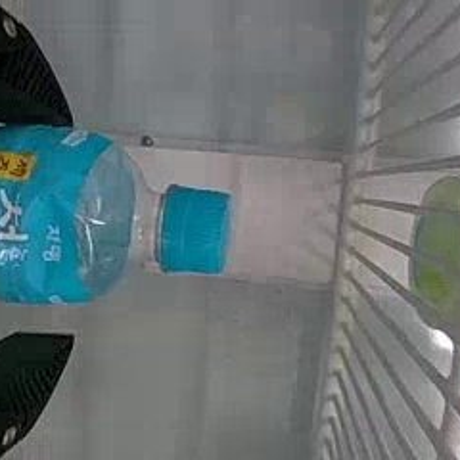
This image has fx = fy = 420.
* **the blue-capped bottle observed depth:** 13.5 centimeters
* **the cap at (194, 236) physical width:** 2.3 centimeters
* **distance the blue-capped bottle at (20, 215) to the cap at (194, 236):** 5.7 centimeters
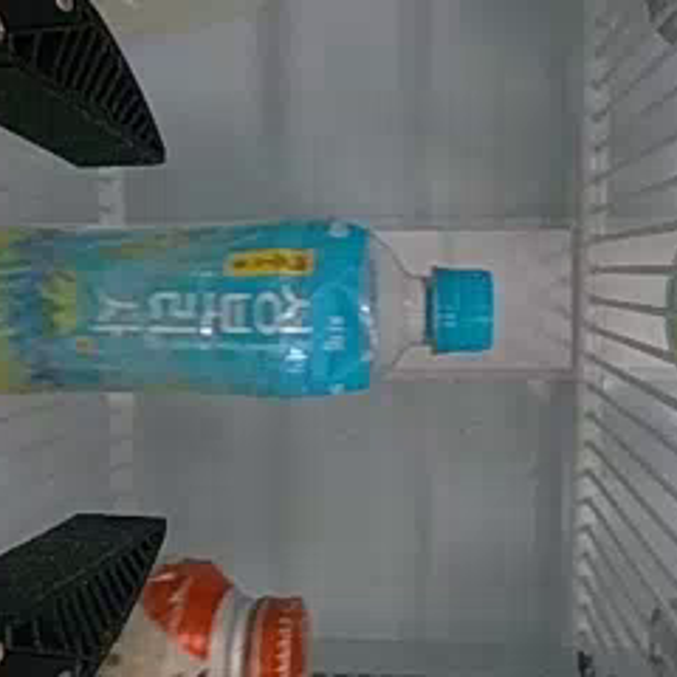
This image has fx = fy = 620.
* **the cap at (461, 289) observed depth:** 21.6 centimeters
* **distance the cap at (461, 289) to the blue-capped bottle at (275, 308):** 6.5 centimeters
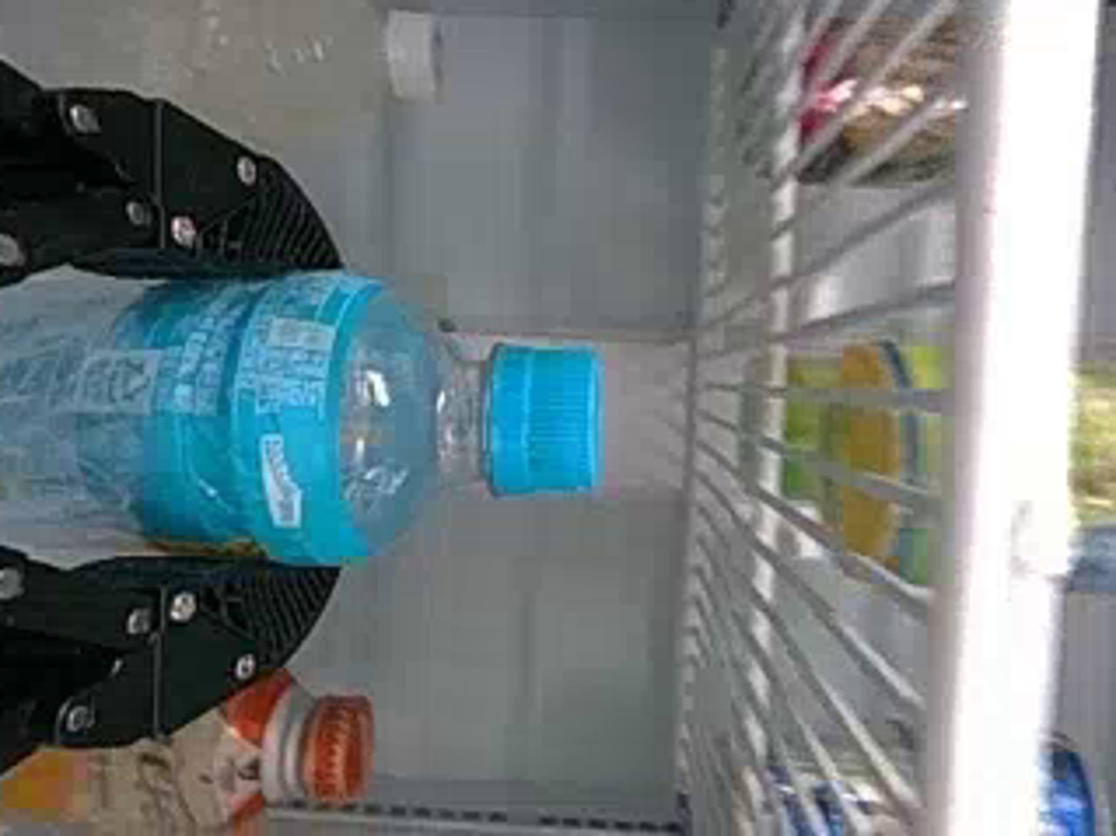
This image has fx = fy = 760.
* **the cap at (544, 379) observed depth:** 15.7 centimeters
* **distance the cap at (544, 379) to the blue-capped bottle at (236, 418):** 5.9 centimeters
